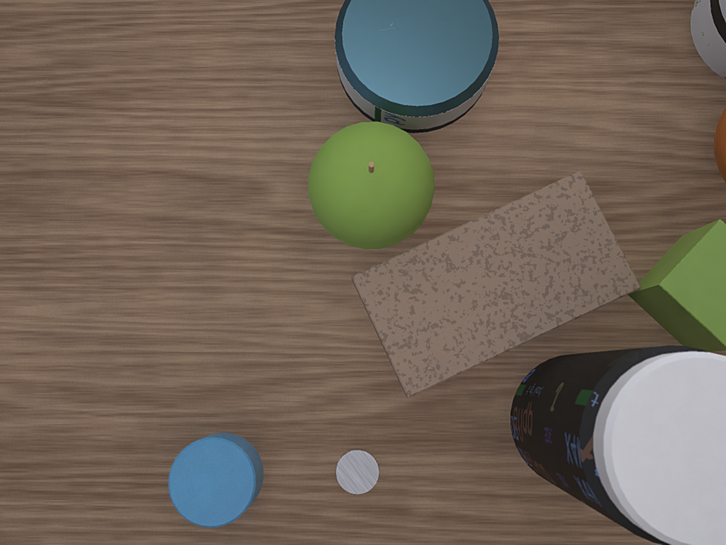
Q1. distance camera the can at column 415, row 59
Answer in a sentence.
A1. The can at column 415, row 59 lies at roughly 37.9 cm from the camera.

Q2. What's the depth of the cylinder at column 215, row 480 in this frame? Answer in a sentence.
A2. The z-distance from the camera to the cylinder at column 215, row 480 is 35.9 cm.

Q3. Tell me the distance between the coin at column 357, row 472 and the can at column 415, row 59. Answer in a sentence.
A3. In the real scene, the coin at column 357, row 472 and the can at column 415, row 59 are separated by 21.4 cm, point to point.

Q4. how far apart the point at column 526, row 321 and the point at column 595, row 519
Answer in a sentence.
A4. Going straight from the point at column 526, row 321 to the point at column 595, row 519 covers 10.9 cm.

